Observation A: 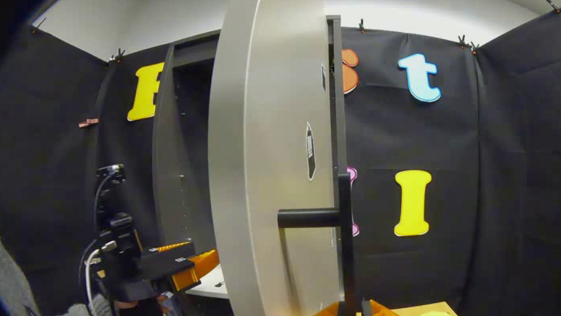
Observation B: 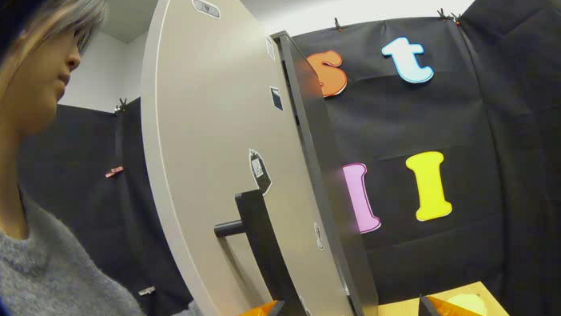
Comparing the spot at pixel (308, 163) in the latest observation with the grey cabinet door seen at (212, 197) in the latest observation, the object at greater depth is the spot at pixel (308, 163) in the latest observation.
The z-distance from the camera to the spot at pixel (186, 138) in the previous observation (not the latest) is 0.61 m.
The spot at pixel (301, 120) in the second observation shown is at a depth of 0.46 m.
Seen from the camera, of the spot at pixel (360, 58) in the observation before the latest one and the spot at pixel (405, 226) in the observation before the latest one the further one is the spot at pixel (360, 58) in the observation before the latest one.
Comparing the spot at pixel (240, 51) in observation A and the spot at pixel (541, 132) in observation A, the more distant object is the spot at pixel (541, 132) in observation A.
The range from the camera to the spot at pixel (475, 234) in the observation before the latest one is 0.83 m.
